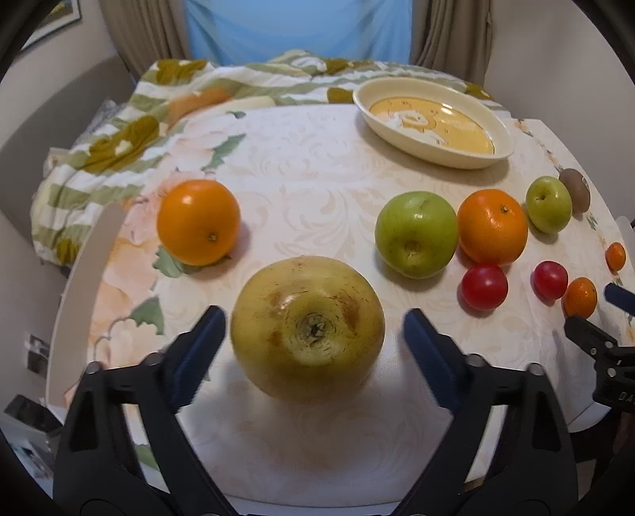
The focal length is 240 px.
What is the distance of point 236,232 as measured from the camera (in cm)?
15.8

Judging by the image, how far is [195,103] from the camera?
26.12 inches

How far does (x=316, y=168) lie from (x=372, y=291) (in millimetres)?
147

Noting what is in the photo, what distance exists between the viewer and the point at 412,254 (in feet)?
0.421

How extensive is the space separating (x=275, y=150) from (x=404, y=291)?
183mm

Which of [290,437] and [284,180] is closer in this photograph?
[290,437]

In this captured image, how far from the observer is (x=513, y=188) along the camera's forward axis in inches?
7.72

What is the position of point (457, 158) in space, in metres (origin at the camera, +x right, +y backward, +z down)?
(0.124, -0.180, -0.074)

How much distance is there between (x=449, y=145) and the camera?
0.227m

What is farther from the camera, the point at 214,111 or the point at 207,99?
the point at 207,99

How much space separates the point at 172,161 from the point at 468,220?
11.91 inches

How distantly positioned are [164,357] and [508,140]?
34.6 cm

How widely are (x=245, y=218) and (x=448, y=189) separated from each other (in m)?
0.179

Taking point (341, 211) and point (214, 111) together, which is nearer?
point (341, 211)

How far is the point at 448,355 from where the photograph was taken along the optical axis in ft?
0.234

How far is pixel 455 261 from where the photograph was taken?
0.156 m

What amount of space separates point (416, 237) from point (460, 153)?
0.371ft

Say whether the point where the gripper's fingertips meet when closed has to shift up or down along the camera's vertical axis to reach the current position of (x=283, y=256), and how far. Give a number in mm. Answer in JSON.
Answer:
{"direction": "up", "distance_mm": 25}

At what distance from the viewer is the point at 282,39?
104.8 centimetres

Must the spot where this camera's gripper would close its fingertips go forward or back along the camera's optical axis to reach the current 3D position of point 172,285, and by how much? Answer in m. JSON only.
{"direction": "forward", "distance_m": 0.027}

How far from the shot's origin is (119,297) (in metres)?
0.151

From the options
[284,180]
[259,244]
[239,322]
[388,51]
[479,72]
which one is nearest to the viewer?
[239,322]

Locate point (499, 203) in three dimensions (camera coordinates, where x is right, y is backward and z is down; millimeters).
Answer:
(123, -129, -27)

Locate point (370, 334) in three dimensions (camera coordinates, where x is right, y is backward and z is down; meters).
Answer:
(0.021, -0.088, 0.035)

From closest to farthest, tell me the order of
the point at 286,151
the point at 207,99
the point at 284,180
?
the point at 284,180 < the point at 286,151 < the point at 207,99

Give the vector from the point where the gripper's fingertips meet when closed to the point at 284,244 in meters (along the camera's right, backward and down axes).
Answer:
(-0.022, -0.042, -0.034)

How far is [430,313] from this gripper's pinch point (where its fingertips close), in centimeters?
7.3
